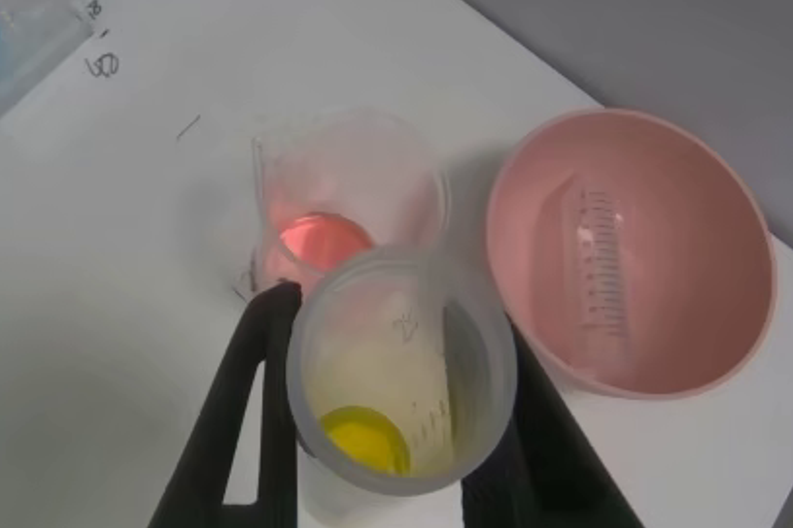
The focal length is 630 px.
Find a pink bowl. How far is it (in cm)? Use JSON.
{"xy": [694, 235], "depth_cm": 34.0}
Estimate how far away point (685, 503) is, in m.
0.351
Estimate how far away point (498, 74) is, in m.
0.404
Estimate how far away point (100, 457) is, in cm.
31.6
